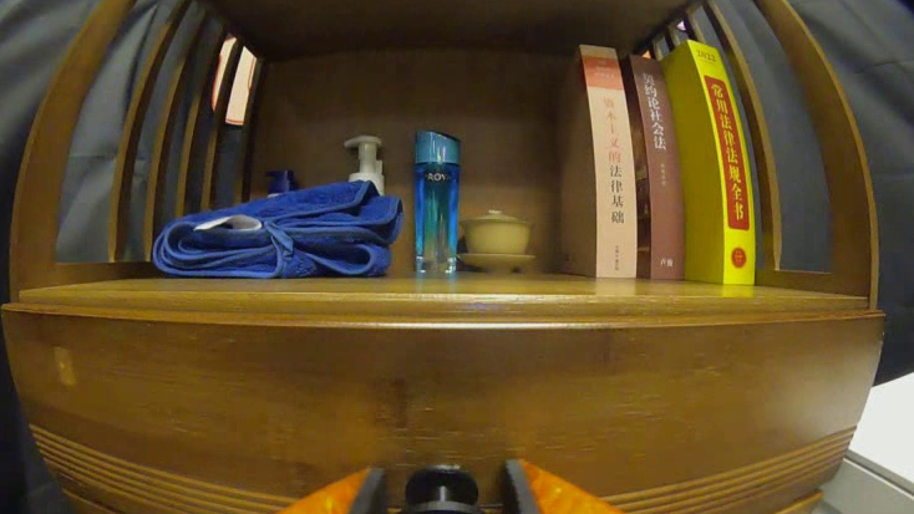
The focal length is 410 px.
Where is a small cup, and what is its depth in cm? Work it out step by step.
Position in the image: (494, 232)
Edges: (466, 232), (529, 232)
Size in pixels = 529 − 466 = 63 px
True size ≈ 7.1 cm
Depth = focal length × true size / size in pixels = 410 × 7.1 / 63 = 46.2 cm
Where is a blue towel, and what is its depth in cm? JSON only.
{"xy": [318, 232], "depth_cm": 26.7}
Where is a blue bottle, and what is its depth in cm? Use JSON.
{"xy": [433, 144], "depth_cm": 43.5}
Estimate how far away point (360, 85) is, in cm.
49.4
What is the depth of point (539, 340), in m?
0.150
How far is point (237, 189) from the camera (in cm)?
48.2
